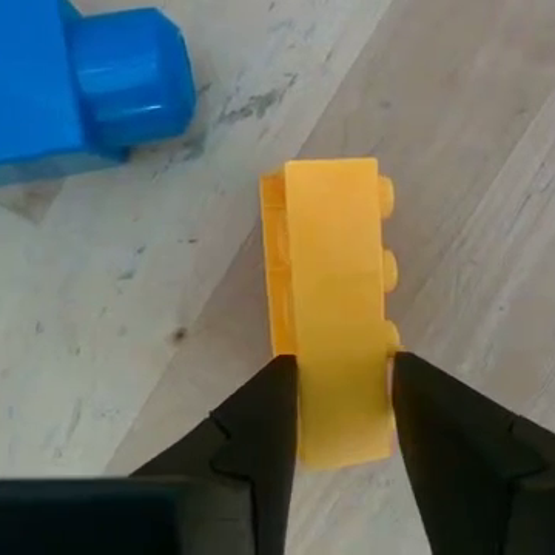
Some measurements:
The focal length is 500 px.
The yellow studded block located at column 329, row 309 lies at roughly 10.3 cm from the camera.
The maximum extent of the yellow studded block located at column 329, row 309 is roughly 6.4 cm.
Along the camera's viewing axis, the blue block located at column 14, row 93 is 9.4 cm out.
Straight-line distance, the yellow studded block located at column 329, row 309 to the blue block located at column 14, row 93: 7.3 cm.
